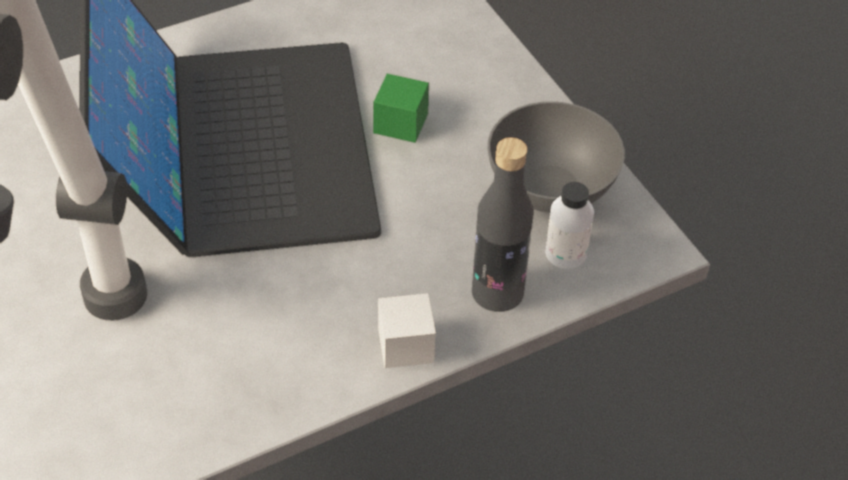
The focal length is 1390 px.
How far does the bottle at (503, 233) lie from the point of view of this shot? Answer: About 146 cm.
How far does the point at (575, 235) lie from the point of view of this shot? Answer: About 156 cm.
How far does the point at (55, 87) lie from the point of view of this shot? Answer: About 124 cm.
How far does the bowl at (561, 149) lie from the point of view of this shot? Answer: About 171 cm.
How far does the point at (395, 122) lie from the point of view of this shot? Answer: About 171 cm.
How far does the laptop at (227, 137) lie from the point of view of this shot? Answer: About 171 cm.
